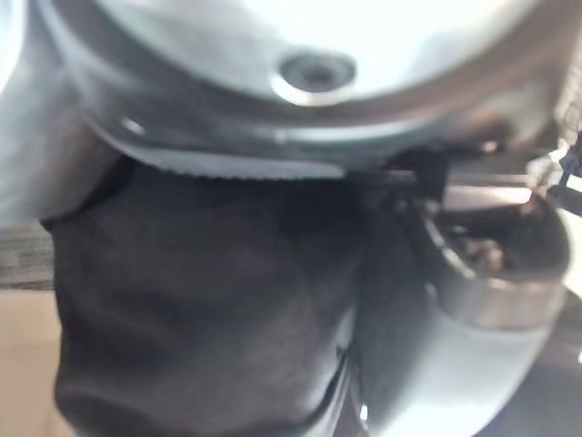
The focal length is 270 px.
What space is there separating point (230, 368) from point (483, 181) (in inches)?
3.08

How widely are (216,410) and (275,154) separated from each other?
7.7cm

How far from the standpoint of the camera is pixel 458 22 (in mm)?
35

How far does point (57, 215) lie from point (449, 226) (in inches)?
4.31

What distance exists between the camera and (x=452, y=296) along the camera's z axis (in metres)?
0.045

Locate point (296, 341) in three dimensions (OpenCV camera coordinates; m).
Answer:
(-0.002, 0.032, 0.078)

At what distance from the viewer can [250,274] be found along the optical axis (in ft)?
0.256

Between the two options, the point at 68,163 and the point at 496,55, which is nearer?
the point at 496,55

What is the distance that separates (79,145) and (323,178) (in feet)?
0.209

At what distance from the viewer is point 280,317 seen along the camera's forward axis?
0.253 feet

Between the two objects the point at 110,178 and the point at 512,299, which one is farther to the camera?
the point at 110,178

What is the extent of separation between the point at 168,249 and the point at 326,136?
0.196 ft

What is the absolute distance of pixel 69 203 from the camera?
81mm

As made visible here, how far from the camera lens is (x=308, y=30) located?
3.8cm

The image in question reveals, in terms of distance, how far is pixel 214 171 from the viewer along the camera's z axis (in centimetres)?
6.3

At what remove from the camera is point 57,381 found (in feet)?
0.284

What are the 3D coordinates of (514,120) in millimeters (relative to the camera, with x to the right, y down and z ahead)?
(33, -18, 43)

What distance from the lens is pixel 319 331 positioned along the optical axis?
7.9 centimetres

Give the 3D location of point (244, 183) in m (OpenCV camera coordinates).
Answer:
(-0.018, -0.014, 0.079)
